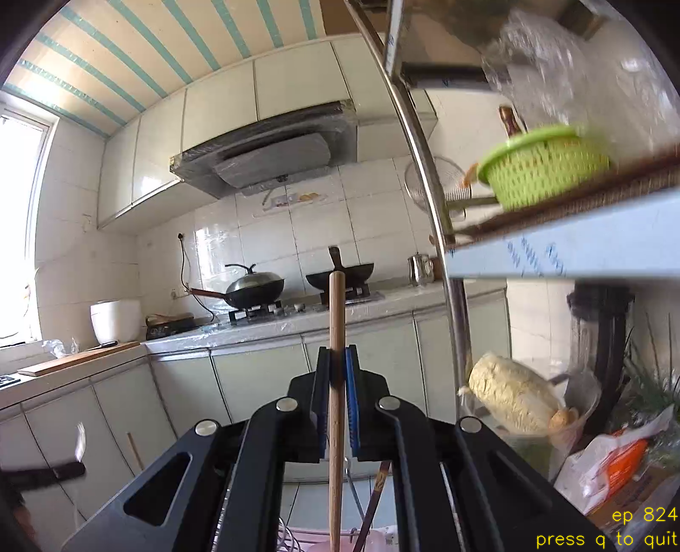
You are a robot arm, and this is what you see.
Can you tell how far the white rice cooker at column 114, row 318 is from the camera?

approx. 92.6 cm

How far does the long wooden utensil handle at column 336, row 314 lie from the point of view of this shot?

approx. 12.0 cm

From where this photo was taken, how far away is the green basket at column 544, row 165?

approx. 18.1 cm

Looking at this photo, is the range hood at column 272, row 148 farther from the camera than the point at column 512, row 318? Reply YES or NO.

YES

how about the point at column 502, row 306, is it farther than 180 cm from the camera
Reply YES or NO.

NO

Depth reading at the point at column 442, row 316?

approx. 86.2 cm

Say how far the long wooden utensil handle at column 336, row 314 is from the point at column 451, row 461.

approx. 8.0 cm

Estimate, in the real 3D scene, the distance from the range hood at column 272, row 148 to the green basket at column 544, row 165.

approx. 118.5 cm

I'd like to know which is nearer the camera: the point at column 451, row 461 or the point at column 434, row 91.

the point at column 451, row 461

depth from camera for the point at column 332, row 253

approx. 86.4 cm

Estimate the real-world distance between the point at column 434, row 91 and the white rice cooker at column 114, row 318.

approx. 187.5 cm

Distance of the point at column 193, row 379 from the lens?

approx. 93.7 cm

